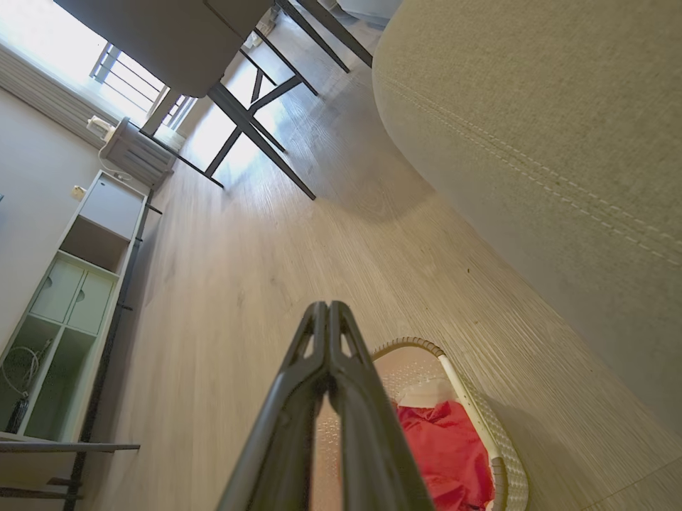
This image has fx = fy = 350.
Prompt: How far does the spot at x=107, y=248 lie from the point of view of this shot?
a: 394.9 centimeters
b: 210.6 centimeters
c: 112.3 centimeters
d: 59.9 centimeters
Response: b

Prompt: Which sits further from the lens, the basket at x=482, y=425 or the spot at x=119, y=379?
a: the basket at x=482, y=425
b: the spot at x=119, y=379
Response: b

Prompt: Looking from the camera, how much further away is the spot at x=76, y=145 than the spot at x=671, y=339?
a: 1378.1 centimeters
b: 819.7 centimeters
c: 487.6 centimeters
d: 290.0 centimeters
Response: d

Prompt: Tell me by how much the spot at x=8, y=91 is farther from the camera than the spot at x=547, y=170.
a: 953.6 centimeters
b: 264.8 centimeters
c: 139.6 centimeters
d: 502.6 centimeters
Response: b

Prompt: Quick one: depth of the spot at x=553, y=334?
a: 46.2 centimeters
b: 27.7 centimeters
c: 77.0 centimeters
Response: a

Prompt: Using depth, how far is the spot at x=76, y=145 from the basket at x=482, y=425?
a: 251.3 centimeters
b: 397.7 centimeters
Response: b

